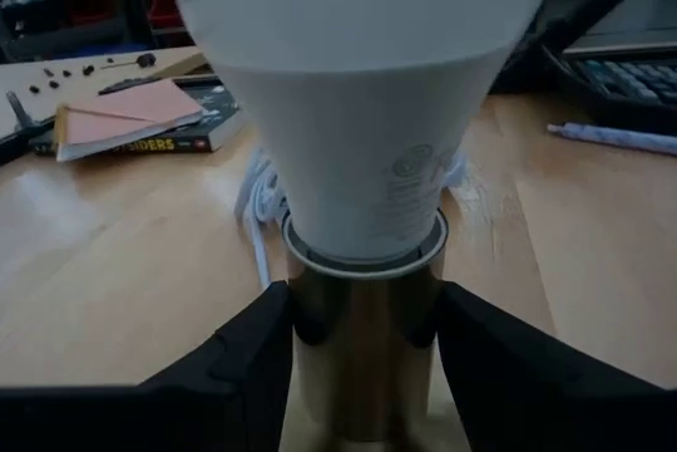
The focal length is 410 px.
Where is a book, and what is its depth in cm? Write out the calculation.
Location: (105, 121)
Edges: (55, 135), (195, 100)
Span in pixels = sqrt((195 - 55)^2 + (135 - 100)^2) = 144 px
Actual span ≈ 13.0 cm
Distance from the camera = focal length * actual span / span in pixels = 410 * 13.0 / 144 = 37.0 cm
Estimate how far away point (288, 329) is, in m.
0.089
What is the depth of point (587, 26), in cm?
34.6
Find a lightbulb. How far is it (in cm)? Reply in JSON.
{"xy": [359, 77], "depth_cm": 5.2}
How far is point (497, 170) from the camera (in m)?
0.268
